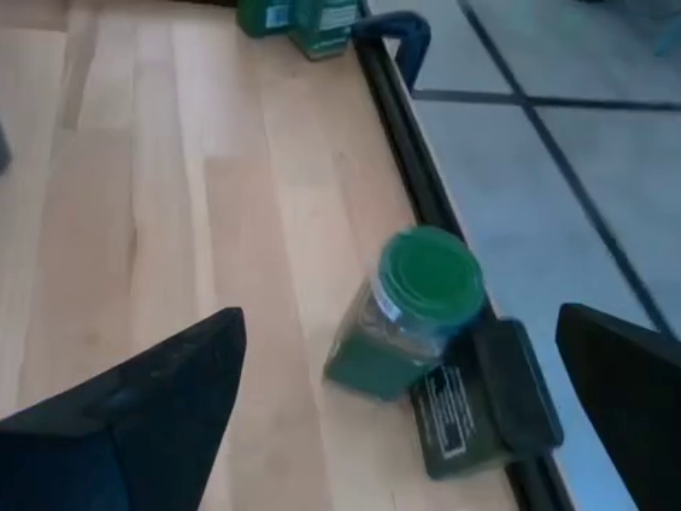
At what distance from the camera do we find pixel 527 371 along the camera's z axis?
198 millimetres

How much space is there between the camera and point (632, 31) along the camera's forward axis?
2.606 m

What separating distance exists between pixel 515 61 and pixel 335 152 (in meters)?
2.107

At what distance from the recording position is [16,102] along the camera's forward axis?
0.319 metres

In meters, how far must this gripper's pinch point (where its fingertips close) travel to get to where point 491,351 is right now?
0.107

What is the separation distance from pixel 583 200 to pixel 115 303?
5.824 ft

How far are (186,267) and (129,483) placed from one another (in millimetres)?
230

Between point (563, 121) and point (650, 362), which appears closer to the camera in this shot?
point (650, 362)

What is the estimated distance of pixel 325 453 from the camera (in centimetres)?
23.9

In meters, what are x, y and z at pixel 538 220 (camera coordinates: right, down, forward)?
(0.680, -0.119, 1.562)

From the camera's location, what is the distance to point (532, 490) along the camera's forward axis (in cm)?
23.9

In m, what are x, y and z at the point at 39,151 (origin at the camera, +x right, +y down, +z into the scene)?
(-0.195, -0.067, 0.302)

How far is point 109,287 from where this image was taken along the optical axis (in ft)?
0.863

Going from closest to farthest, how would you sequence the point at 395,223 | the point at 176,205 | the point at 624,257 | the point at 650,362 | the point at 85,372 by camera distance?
the point at 650,362 < the point at 85,372 < the point at 176,205 < the point at 395,223 < the point at 624,257

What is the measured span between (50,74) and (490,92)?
188.0cm

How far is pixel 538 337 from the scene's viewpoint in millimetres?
1295

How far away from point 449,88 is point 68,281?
72.91 inches

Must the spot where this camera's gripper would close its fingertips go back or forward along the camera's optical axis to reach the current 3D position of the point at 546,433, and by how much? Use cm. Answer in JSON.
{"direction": "forward", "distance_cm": 7.6}

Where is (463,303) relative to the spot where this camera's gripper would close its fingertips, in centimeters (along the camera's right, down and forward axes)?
(3.5, 0.0, 7.1)

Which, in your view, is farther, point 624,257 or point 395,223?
point 624,257

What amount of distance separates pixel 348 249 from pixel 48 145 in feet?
0.682

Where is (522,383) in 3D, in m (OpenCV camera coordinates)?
(0.078, 0.055, 0.194)

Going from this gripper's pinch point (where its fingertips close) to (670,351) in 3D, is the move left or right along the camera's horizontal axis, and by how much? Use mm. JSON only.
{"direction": "right", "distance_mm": 44}

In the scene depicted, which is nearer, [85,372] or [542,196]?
[85,372]

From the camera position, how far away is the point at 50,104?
1.064 ft

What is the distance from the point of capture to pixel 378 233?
328 millimetres

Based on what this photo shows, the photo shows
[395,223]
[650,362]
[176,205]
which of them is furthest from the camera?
[395,223]
